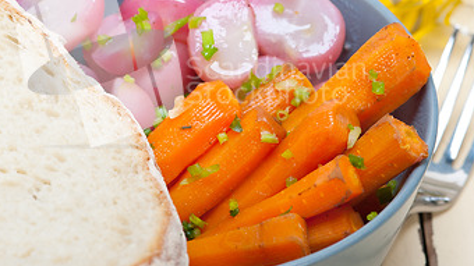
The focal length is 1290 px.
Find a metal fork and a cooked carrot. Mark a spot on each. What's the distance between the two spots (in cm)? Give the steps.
Metal fork: pixel (453, 142), depth ≈ 48.3 cm
Cooked carrot: pixel (301, 197), depth ≈ 39.6 cm
Offset across the image ≈ 6.6 cm
Depth offset = 48.3 - 39.6 = 8.7 cm
Straight-line distance = √(offset across the image² + depth offset²) = √(6.6² + 8.7²) = 10.9 cm
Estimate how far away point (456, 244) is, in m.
0.47
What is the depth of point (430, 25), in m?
0.53
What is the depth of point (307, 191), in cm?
39.6
